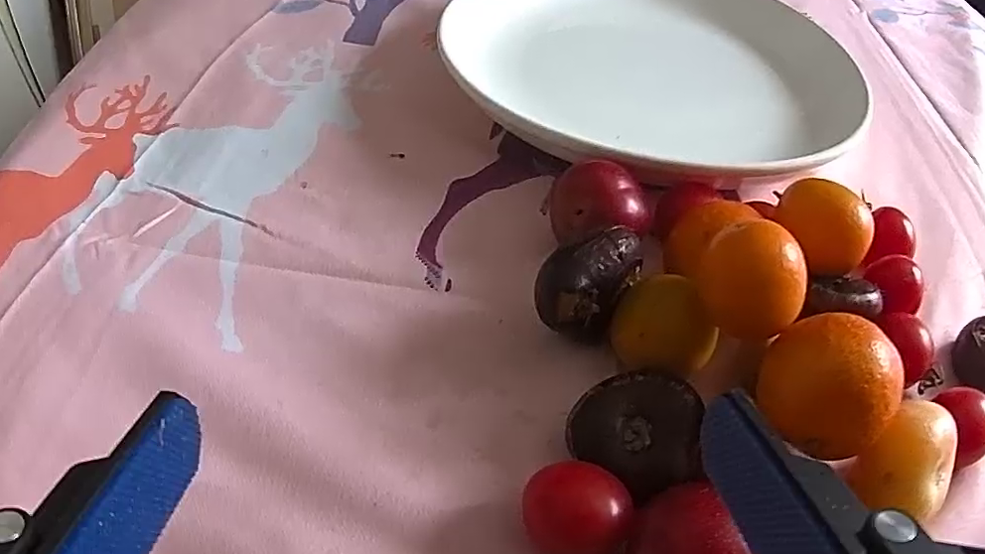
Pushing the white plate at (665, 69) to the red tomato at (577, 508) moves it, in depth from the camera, closer
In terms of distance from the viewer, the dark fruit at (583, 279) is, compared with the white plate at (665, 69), closer.
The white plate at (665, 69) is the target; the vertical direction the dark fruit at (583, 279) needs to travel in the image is up.
